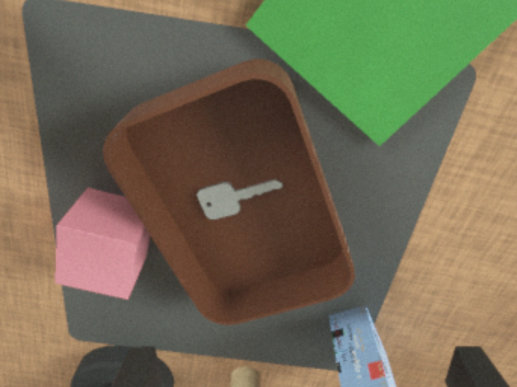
* **the box at pixel column 368, row 381 side-to-side offset from the jaws:** 0.058 meters right
* **the box at pixel column 368, row 381 up/down offset (gripper frame):** 0.126 meters down
* **the tray at pixel column 241, row 151 offset left or right of the gripper:** 0.028 meters left
